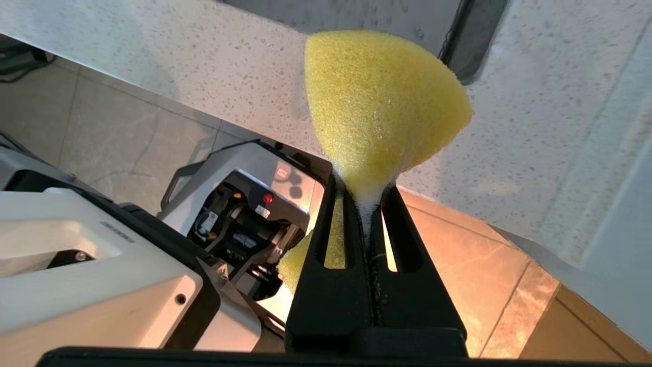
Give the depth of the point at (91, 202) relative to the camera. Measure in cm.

39.0

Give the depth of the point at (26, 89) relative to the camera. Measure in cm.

139.1

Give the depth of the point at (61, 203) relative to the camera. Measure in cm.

34.0

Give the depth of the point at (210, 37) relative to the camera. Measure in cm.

30.9

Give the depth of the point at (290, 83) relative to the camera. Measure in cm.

30.3

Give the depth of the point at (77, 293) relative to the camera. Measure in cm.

22.9

